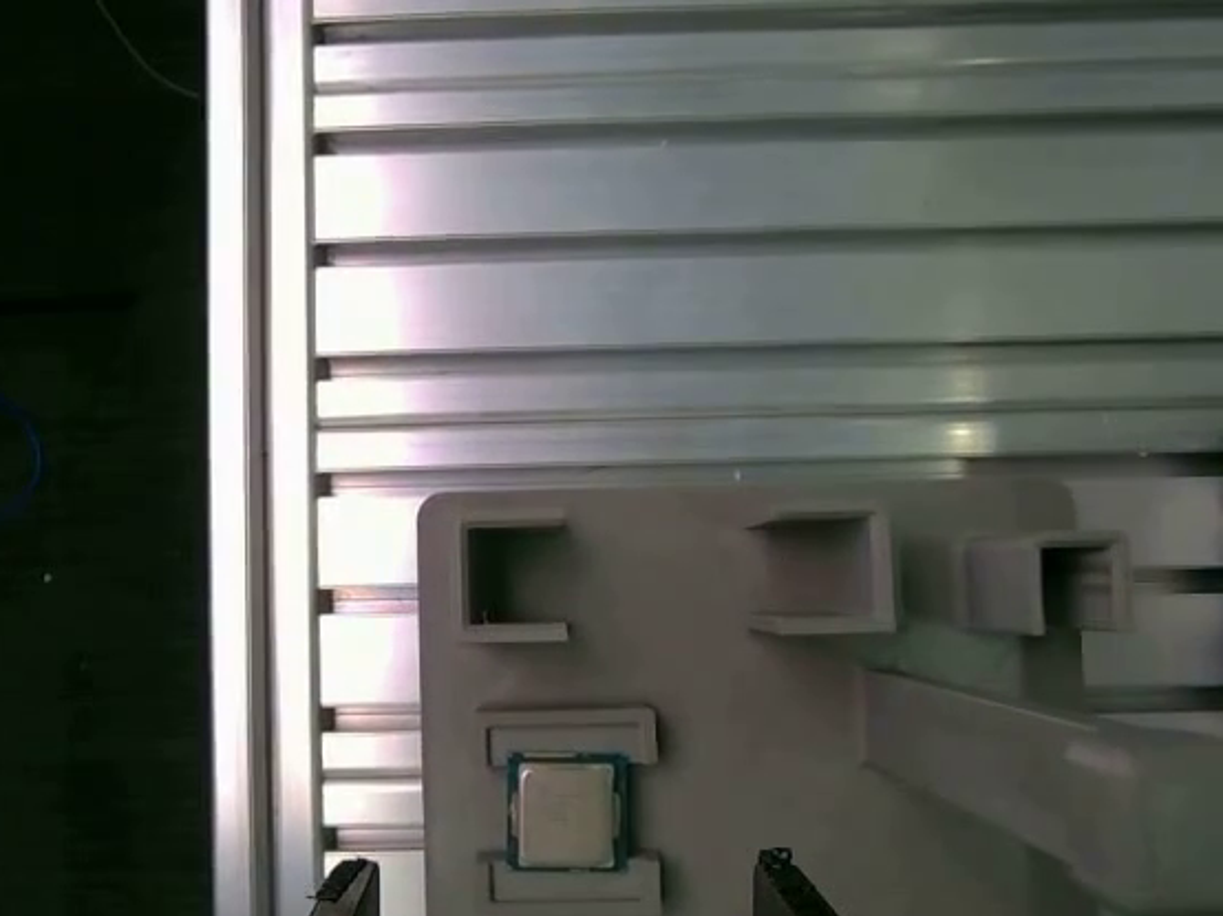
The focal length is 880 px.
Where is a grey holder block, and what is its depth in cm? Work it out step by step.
Location: (513, 729)
Edge pixels: (482, 737), (654, 737)
Span in the image = 654 - 482 = 172 px
Actual span ≈ 5.4 cm
Depth = focal length * actual span / span in the image = 880 * 5.4 / 172 = 27.6 cm
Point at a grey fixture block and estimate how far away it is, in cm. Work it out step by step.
Location: (564, 895)
Edge pixels: (482, 888), (660, 885)
Span in the image = sqrt((660 - 482)^2 + (888 - 885)^2) = 178 px
Actual span ≈ 5.6 cm
Depth = focal length * actual span / span in the image = 880 * 5.6 / 178 = 27.7 cm
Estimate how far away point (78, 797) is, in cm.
114.3
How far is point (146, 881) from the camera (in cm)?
113.5
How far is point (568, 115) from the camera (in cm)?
30.3
